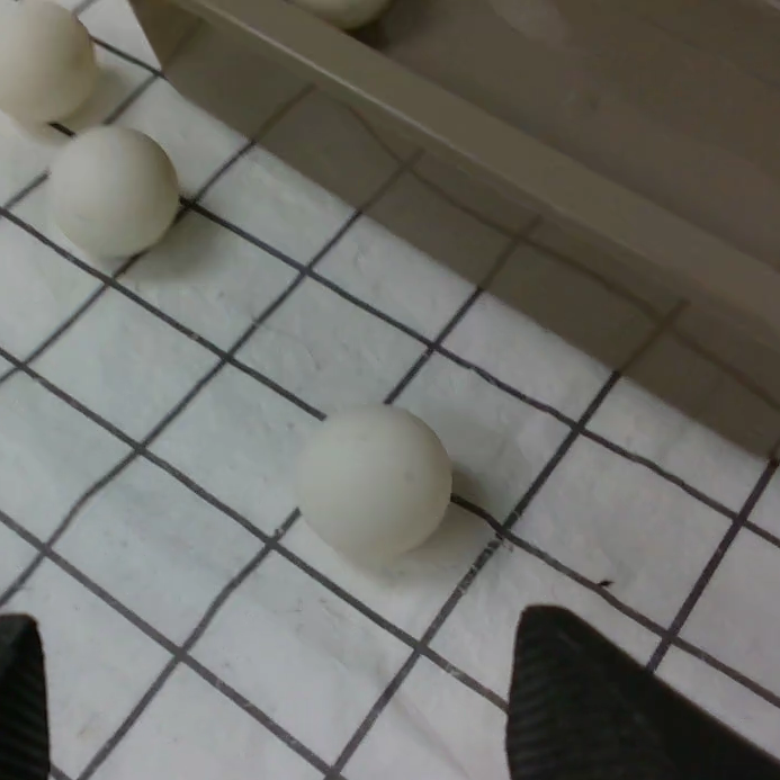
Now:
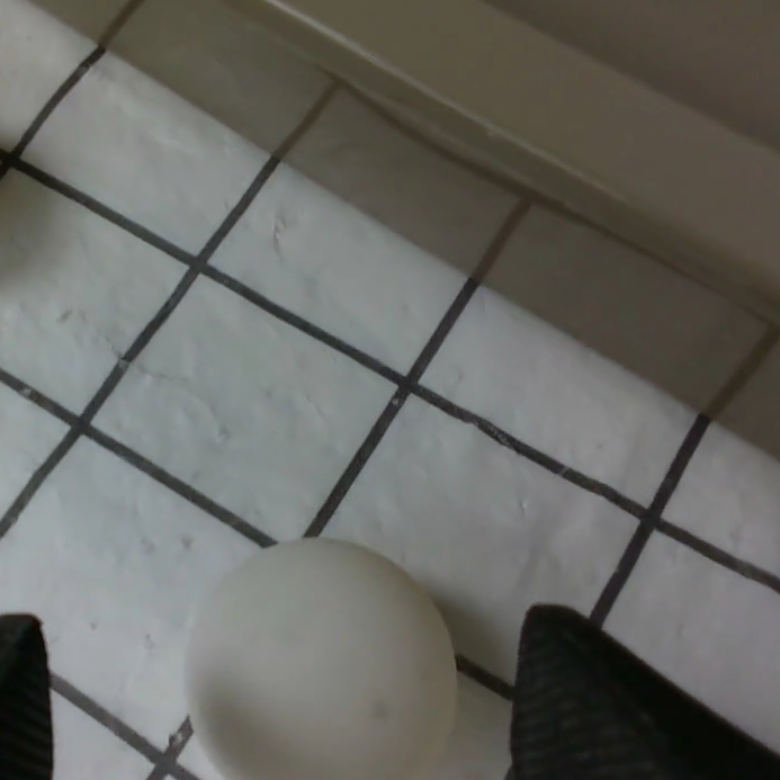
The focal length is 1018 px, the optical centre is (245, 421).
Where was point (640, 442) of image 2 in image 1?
[575, 386]
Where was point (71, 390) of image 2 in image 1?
[222, 337]
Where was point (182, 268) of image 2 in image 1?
[296, 272]
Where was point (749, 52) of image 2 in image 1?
[663, 169]
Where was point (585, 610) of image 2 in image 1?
[535, 476]
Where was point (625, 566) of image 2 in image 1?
[560, 452]
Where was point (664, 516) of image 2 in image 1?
[587, 426]
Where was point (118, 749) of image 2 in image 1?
[244, 534]
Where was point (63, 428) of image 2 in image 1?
[216, 358]
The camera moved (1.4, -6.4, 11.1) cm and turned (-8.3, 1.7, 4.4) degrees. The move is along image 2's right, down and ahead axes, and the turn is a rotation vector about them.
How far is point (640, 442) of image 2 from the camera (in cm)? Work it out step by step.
Same point in image 1: (575, 386)
Lens distortion: small
With the camera's turn undone = (575, 386) rotated by (8.3, -1.7, -4.4) degrees = (538, 213)
Shift in y = 213 - 442 = -229 px
Pixels from centre = 213 - 421 = -208 px
Depth = (focal length · move down - pixels from centre · move ahead) / shift = (1018 · (-6.4) - (-208) · 11.1) / (-229) = (-6515.2 - (-2308.8)) / (-229) = -4206.4 / (-229) = 18.4 cm
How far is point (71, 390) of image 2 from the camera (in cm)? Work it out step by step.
Same point in image 1: (222, 337)
Lens distortion: small
With the camera's turn undone = (222, 337) rotated by (8.3, -1.7, -4.4) degrees = (179, 189)
Shift in y = 189 - 390 = -201 px
Pixels from centre = 189 - 421 = -232 px
Depth = (focal length · move down - pixels from centre · move ahead) / shift = (1018 · (-6.4) - (-232) · 11.1) / (-201) = (-6515.2 - (-2575.2)) / (-201) = -3940 / (-201) = 19.6 cm
